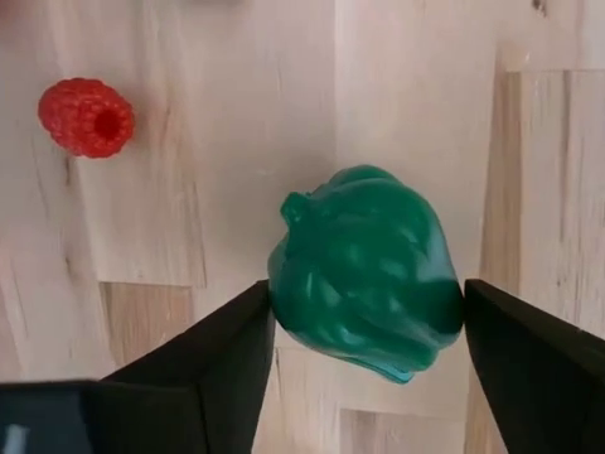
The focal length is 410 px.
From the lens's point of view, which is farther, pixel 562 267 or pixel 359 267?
pixel 562 267

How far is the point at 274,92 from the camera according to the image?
12.3 cm

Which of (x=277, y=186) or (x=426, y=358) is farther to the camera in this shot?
(x=277, y=186)

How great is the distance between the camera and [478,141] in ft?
0.37

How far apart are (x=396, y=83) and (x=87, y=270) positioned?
12.7 centimetres

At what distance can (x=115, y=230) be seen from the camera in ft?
0.49

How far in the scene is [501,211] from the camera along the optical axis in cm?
11.5

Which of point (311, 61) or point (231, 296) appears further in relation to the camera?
point (231, 296)

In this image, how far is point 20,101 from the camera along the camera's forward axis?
0.477 ft

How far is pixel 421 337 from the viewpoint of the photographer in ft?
0.30

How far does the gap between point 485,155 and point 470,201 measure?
0.045 ft

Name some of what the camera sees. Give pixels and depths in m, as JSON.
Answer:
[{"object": "green toy vegetable", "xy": [363, 273], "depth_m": 0.087}]

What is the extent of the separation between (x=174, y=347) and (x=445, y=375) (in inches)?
3.81

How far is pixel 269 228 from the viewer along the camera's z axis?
13.5 centimetres

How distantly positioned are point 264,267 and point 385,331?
5.8 centimetres

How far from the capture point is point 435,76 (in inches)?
4.37

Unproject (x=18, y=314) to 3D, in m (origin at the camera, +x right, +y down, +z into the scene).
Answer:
(-0.112, 0.035, 0.170)

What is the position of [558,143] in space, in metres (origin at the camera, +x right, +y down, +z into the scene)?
(0.071, -0.023, 0.107)
